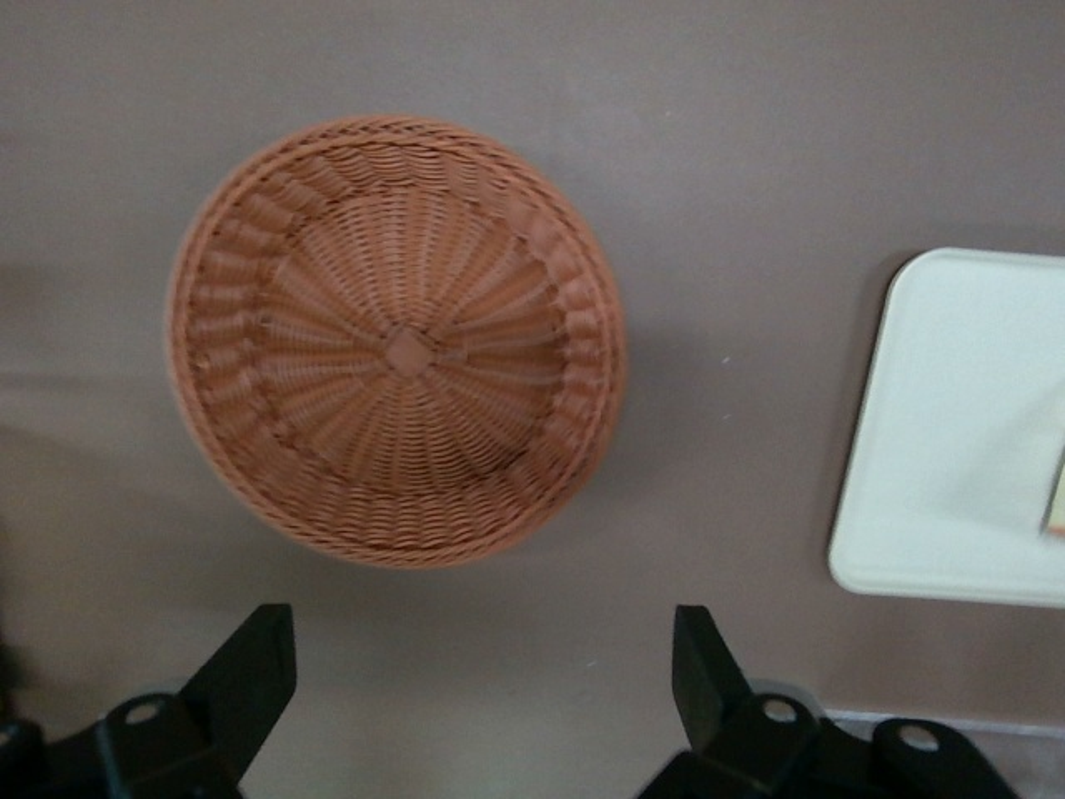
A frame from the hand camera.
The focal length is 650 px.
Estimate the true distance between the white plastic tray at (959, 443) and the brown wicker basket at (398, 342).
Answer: 16.6 inches
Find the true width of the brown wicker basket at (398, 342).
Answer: 11.3 inches
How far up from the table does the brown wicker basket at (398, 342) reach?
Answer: 2.3 inches
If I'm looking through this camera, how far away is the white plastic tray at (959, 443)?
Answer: 19.0 inches
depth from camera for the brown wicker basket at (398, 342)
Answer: 17.7 inches
